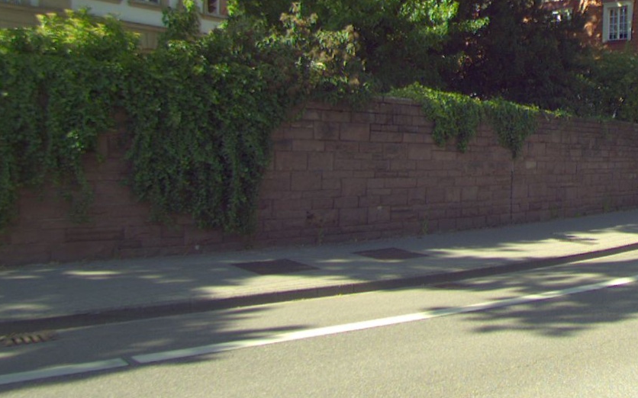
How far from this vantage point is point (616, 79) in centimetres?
2034

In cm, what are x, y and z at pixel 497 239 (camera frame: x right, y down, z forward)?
(314, 70, 1311)

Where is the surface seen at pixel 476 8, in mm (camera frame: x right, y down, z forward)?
(4092, -4806, 19258)

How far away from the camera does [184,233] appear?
36.8 ft

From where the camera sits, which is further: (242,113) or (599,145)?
(599,145)

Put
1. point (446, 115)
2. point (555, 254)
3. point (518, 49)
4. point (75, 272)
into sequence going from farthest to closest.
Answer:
point (518, 49), point (446, 115), point (555, 254), point (75, 272)

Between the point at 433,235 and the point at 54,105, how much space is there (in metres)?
6.35

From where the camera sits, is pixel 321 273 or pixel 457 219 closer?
pixel 321 273

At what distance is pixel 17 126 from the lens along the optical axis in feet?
32.8

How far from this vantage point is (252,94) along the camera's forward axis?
11191mm

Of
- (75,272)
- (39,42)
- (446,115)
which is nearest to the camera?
(75,272)

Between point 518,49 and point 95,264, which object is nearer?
point 95,264

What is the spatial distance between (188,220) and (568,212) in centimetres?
979

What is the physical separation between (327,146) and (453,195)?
314cm

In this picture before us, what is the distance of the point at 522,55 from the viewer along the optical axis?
59.7 feet

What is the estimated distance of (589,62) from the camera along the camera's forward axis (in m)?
19.5

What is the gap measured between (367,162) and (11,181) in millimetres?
5335

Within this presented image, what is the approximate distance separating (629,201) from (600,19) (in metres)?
11.2

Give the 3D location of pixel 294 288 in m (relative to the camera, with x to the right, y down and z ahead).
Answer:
(-0.25, 0.99, 8.99)

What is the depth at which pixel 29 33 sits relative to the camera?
1200cm

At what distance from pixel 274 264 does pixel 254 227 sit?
112 cm

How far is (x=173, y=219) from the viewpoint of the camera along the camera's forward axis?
1114 cm

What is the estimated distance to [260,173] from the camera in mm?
11351
